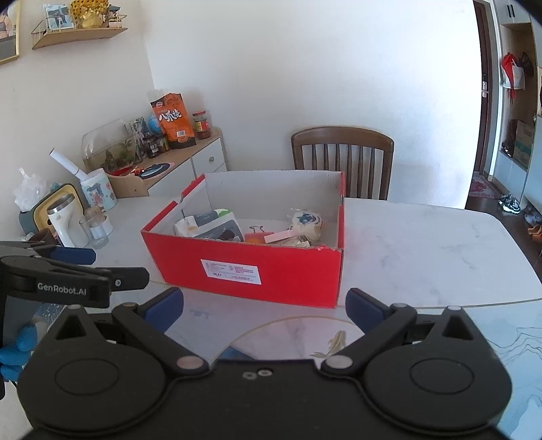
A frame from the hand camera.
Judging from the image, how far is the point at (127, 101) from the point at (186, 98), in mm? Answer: 314 mm
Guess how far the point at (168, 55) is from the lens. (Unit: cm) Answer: 100.1 cm
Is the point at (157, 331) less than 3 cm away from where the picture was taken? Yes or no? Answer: No
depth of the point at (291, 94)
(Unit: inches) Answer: 40.0 in
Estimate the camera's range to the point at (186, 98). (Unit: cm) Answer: 113.5 cm
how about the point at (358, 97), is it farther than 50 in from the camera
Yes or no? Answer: No
